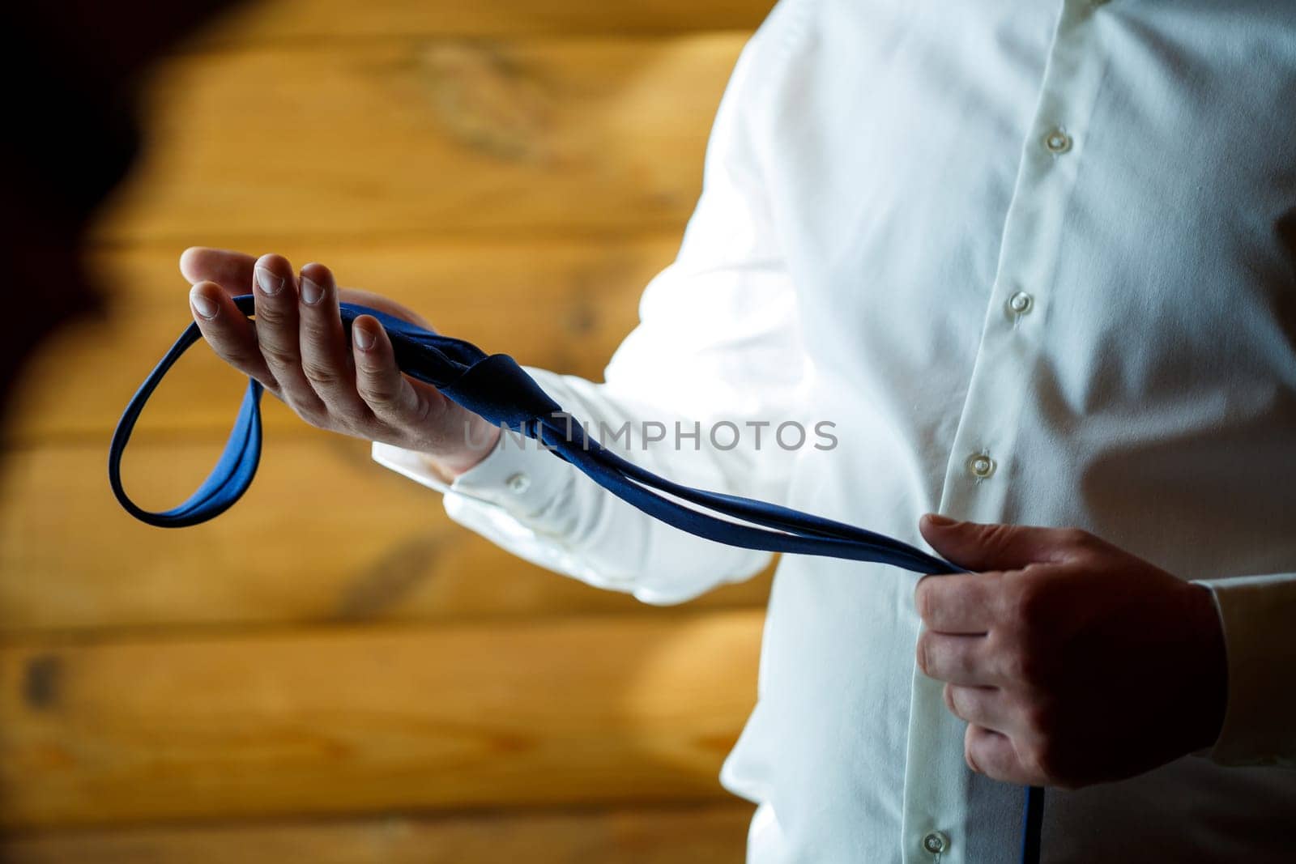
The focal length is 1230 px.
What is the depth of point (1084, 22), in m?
0.747
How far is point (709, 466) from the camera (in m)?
0.862
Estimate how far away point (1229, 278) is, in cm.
69.0
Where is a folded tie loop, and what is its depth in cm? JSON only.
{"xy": [524, 417], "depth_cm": 66.4}
